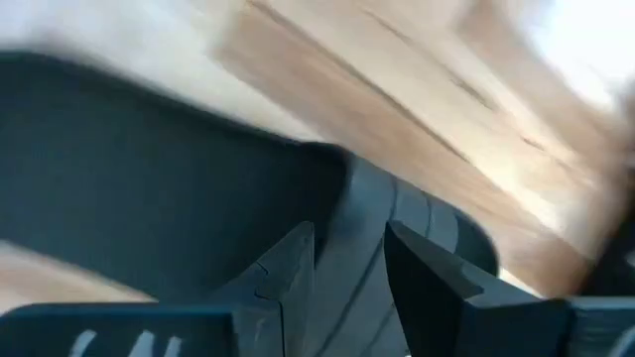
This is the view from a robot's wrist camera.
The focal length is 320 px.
**Advance the TCP 7 centimetres along its approach direction: would it remain short of the black slide located at (155, 192)?
[A] Yes
[B] No**
B

**Please report the left/right offset of the black slide located at (155, 192) from the gripper.
[A] right: 9 centimetres
[B] left: 9 centimetres**
B

